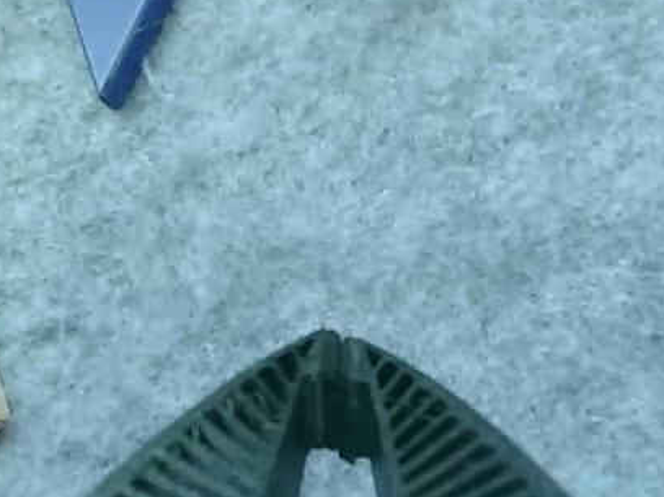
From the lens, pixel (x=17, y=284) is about 0.188 meters away.
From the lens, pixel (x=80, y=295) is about 0.181 meters away.
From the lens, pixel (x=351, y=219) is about 0.166 meters away.
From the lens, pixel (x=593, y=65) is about 0.158 meters away.
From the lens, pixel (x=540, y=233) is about 0.152 meters away.
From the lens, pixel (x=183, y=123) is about 0.186 meters away.
